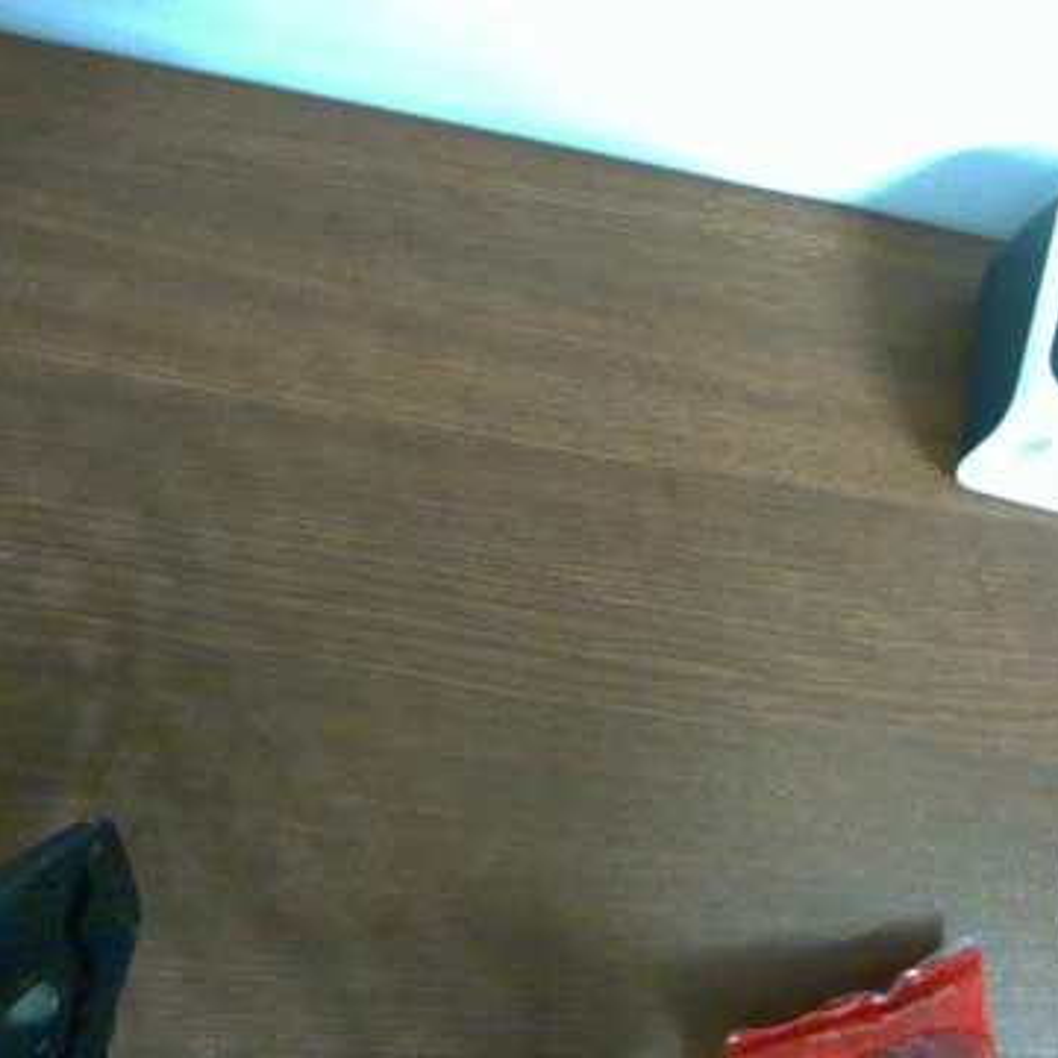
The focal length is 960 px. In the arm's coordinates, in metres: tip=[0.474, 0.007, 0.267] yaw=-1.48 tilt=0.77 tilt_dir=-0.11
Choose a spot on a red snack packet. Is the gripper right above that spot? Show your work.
Red snack packet: at (889, 1012)
Where the gripper would land: (464, 837)
Error right in the image ≈ 0.165 m
Error up in the image ≈ -0.063 m
Image right, in the arm's axes = (cos(yaw), sin(yaw)) = (cos(-1.48), sin(-1.48)) = (0.091, -0.996)
Image up, in the arm's axes = (-sin(yaw), cos(yaw)) = (0.996, 0.091)
Move = error right * image right + error up * image up = 0.165 * (0.091, -0.996) + (-0.063) * (0.996, 0.091) = (-0.048, -0.170) m
Target = tip + move = (0.474, 0.007) + (-0.048, -0.170) = (0.426, -0.163) m
Distance to move = sqrt((-0.048)^2 + (-0.170)^2) = 0.177 m
Lined up (within 0.02 m)? 0.177 >= 0.02, so no
